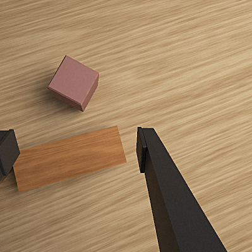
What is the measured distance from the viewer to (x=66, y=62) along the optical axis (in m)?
0.171

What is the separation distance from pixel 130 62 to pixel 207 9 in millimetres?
113

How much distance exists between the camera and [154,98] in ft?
0.758

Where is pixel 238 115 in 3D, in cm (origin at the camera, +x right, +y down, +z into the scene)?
(12.6, -1.3, 24.6)

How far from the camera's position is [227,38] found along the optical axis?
0.250 metres

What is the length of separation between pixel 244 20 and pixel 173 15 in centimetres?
8.7

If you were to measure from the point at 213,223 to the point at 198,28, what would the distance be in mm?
216

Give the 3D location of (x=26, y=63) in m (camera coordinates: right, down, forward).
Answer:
(-0.103, -0.066, 0.210)

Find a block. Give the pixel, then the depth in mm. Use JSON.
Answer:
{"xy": [74, 83], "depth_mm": 171}

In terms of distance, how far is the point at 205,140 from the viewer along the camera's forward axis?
23.8 cm

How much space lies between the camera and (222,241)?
0.234 metres

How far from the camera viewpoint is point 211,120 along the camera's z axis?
24.0cm

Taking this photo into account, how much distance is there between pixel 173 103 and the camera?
23.4 cm

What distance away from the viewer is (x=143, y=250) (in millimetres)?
220
